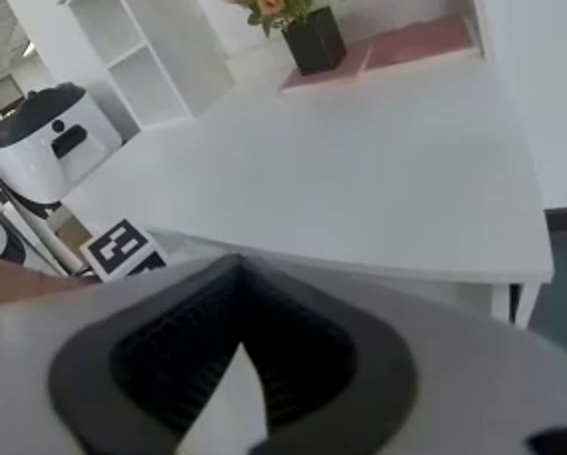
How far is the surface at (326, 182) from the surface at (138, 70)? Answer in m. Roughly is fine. The distance is about 0.85 meters.
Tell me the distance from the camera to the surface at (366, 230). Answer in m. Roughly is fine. Around 0.31 meters.
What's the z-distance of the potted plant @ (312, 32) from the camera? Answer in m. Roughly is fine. Roughly 0.50 meters.
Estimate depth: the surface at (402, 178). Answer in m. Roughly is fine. Somewhere near 0.33 meters.
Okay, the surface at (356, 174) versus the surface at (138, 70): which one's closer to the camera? It looks like the surface at (356, 174) is nearer.
